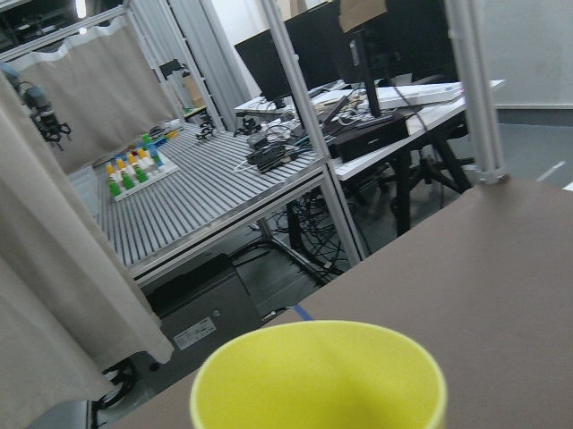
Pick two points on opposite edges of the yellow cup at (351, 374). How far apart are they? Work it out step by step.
Physical size ≈ 7.6 cm
Edges: (198, 374), (441, 374)
Size in the image = 441 − 198 = 243 px
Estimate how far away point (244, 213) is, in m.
1.055
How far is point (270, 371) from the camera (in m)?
0.151
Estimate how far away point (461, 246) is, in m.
0.608
